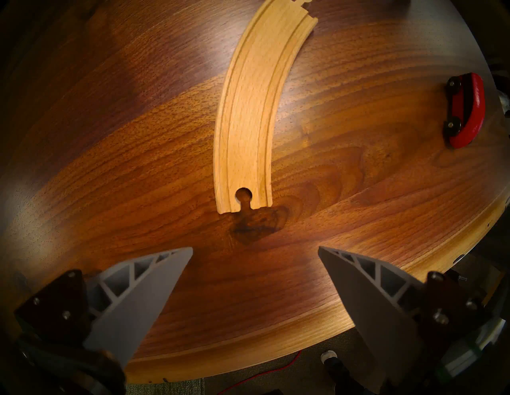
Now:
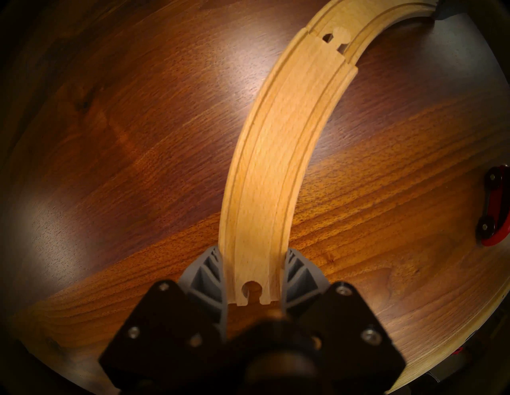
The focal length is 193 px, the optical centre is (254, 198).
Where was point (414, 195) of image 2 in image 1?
[377, 82]
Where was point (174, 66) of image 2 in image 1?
out of view
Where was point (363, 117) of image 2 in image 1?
[328, 16]
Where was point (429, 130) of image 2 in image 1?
[387, 36]
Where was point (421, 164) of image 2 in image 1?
[381, 59]
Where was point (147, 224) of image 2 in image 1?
[130, 100]
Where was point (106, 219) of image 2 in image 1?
[90, 101]
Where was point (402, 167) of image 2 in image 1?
[365, 57]
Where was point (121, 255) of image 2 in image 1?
[100, 136]
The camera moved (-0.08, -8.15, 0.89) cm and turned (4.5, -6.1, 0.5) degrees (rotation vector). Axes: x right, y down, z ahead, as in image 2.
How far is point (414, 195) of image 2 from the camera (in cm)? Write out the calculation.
In image 1: (377, 82)
Lens distortion: too large to triangulate
Estimated depth ≈ 12.5 cm
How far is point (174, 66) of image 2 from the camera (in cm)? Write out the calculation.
In image 1: out of view, so can't triangulate
Estimated depth ≈ 12.4 cm
